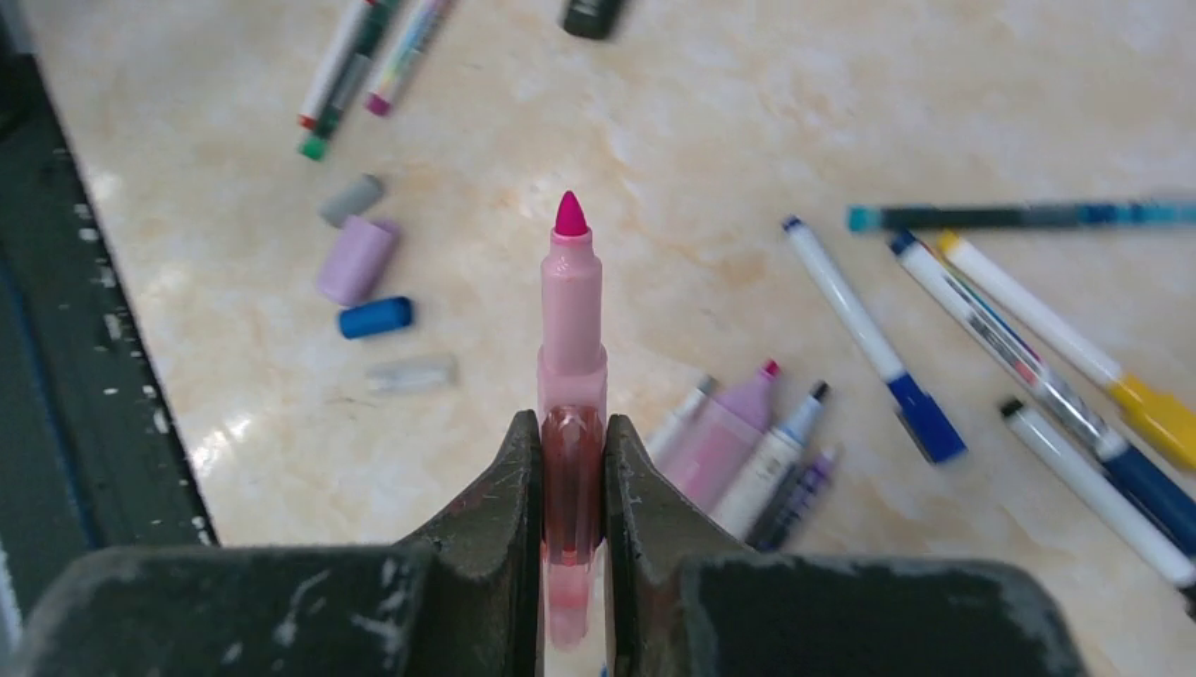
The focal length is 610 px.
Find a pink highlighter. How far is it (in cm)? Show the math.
Location: (570, 370)
Endpoints: (542, 420), (604, 420)
Size in the image = 604 - 542 = 62 px
Physical size: about 1.2 cm
Distance from the camera = focal length * physical size / size in the image = 610 * 1.2 / 62 = 11.8 cm
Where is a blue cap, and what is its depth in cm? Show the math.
Location: (924, 419)
Endpoints: (897, 379), (949, 457)
Size in the image = sqrt((949 - 897)^2 + (457 - 379)^2) = 94 px
Physical size: about 3.1 cm
Distance from the camera = focal length * physical size / size in the image = 610 * 3.1 / 94 = 20.1 cm
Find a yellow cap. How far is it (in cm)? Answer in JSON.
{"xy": [1160, 416], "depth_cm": 19.5}
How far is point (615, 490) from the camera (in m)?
0.097
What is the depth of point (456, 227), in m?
0.285
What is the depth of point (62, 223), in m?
0.352
